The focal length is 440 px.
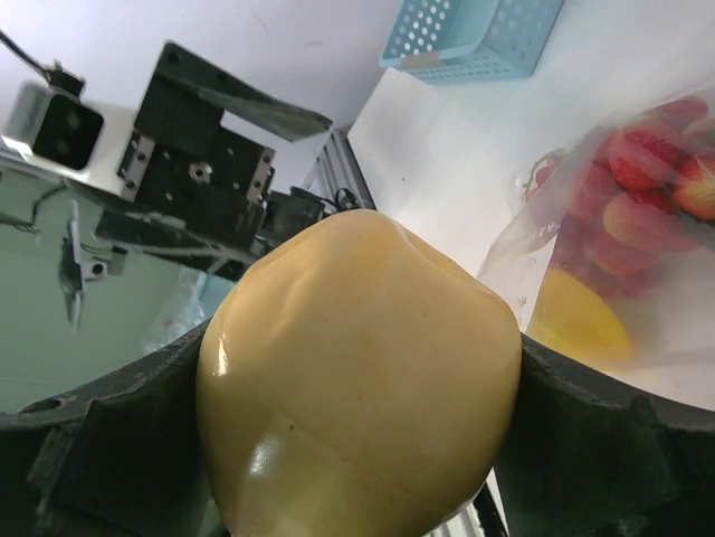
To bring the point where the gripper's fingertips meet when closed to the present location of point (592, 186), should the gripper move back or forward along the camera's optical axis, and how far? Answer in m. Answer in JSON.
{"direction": "forward", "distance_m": 0.093}

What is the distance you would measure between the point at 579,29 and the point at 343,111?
1.670 feet

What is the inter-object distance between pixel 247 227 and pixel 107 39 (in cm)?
57.5

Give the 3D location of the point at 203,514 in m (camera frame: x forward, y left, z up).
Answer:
(0.105, 0.038, -0.060)

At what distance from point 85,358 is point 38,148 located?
89.8cm

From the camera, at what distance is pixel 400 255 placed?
0.094m

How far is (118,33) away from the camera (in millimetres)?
673

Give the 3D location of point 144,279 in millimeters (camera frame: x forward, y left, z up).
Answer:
(989, 492, -25)

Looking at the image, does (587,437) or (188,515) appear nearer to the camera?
(587,437)

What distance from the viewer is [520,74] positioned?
0.453 metres

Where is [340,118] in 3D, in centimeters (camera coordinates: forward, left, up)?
(86.4, 4.1, 29.7)

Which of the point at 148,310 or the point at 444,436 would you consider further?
the point at 148,310

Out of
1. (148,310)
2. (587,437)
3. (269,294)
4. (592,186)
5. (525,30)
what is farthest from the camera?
(148,310)

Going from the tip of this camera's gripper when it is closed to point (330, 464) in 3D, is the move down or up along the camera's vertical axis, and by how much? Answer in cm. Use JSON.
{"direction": "down", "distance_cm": 1.8}

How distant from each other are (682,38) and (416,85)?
37.4cm

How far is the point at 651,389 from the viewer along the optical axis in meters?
0.290

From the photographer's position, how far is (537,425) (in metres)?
0.089

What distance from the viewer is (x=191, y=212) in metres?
0.302

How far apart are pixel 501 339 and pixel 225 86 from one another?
0.252 meters

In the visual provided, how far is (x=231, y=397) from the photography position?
0.277ft

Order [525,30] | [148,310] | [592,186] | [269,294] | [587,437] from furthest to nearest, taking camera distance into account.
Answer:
[148,310] > [525,30] > [592,186] > [269,294] > [587,437]

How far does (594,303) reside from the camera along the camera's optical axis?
30.3cm

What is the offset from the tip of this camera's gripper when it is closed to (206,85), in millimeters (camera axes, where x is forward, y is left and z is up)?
(126, 97, 133)

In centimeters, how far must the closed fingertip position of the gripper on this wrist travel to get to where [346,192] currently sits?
56.7

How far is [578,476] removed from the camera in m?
0.073

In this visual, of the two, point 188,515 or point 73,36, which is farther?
point 73,36
